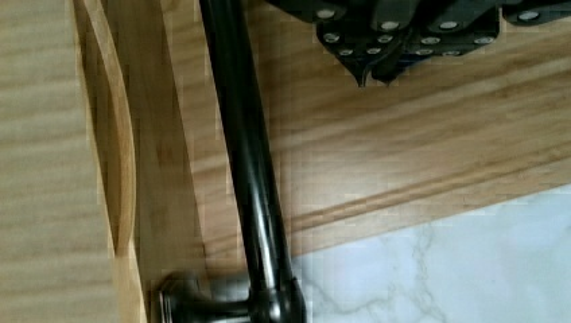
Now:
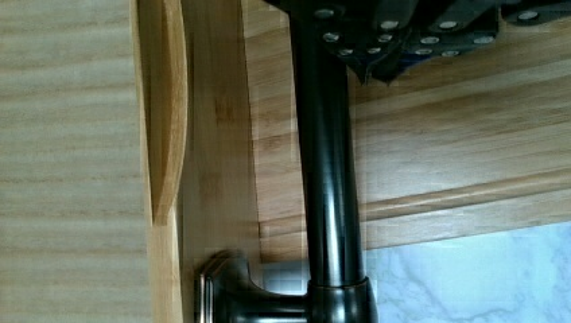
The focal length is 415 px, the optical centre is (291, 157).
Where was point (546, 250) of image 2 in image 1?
[407, 249]
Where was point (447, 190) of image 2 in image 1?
[330, 208]
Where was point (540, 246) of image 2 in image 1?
[402, 246]
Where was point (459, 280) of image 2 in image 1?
[346, 279]
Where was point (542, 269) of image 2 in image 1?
[405, 264]
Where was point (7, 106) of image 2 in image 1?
out of view
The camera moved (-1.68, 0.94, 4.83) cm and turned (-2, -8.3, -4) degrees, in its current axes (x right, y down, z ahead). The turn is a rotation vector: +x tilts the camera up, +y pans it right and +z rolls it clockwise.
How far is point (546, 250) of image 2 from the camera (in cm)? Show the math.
Match in image 1: (407, 249)
Lens distortion: small
Without the rotation = (407, 249) rotated by (2, 8.3, 4) degrees = (467, 249)
Disparity in x = 467 - 546 = -79 px
Pixels from centre = 467 - 291 = 176 px
Depth = (focal length · move right - pixels from centre · move ahead) / disparity = (415 · (-1.68) - 176 · 4.83) / (-79) = (-697.2 - 850.08) / (-79) = -1547.28 / (-79) = 19.6 cm
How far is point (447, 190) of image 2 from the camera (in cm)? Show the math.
Match in image 1: (330, 208)
Lens distortion: small
Without the rotation = (330, 208) rotated by (2, 8.3, 4) degrees = (388, 199)
Disparity in x = 388 - 447 = -59 px
Pixels from centre = 388 - 291 = 97 px
Depth = (focal length · move right - pixels from centre · move ahead) / disparity = (415 · (-1.68) - 97 · 4.83) / (-59) = (-697.2 - 468.51) / (-59) = -1165.71 / (-59) = 19.8 cm
